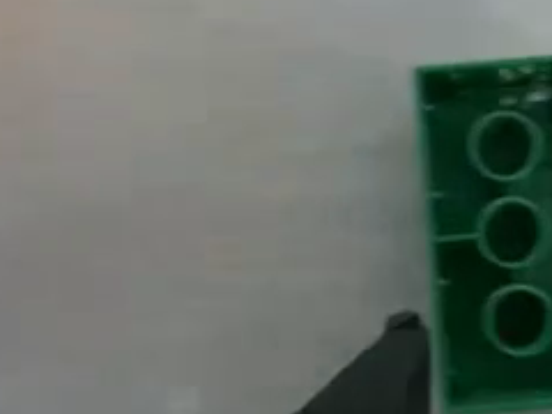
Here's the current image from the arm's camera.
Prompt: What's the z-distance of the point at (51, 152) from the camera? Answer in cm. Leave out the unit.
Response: 17.6

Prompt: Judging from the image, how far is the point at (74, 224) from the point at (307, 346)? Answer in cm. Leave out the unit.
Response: 5.7

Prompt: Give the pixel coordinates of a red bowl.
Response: no red bowl in view

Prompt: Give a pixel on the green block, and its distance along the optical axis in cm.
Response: (507, 231), 12.2 centimeters

